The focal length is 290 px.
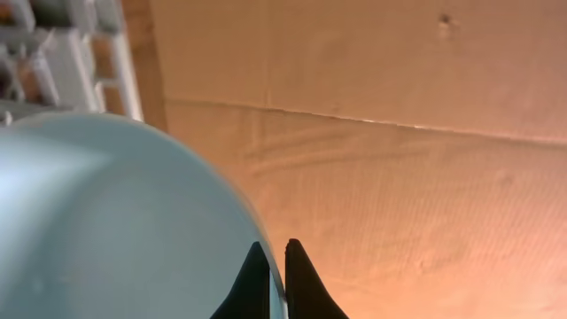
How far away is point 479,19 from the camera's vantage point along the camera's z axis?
0.277 m

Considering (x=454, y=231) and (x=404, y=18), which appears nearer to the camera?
(x=404, y=18)

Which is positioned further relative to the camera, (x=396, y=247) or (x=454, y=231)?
(x=396, y=247)

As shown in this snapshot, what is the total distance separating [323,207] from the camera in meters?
0.427

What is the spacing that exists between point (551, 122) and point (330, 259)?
32.8cm

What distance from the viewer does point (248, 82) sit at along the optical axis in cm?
38.3

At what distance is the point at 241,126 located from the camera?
0.415 metres

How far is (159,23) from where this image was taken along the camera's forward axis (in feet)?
1.272

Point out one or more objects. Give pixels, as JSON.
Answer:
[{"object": "light-blue bowl", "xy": [106, 221]}]

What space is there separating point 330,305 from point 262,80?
0.343m

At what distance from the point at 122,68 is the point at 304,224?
0.325 m

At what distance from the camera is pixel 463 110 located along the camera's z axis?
314mm

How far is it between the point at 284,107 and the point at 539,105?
0.274 m

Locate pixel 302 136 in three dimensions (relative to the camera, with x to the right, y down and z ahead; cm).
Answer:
(2.9, -3.0, 39.0)

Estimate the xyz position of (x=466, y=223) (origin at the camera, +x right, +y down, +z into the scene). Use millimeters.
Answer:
(238, 84, 366)

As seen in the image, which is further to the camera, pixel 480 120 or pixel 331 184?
pixel 331 184

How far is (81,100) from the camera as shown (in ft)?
0.863

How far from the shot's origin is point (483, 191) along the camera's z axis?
34.3 cm
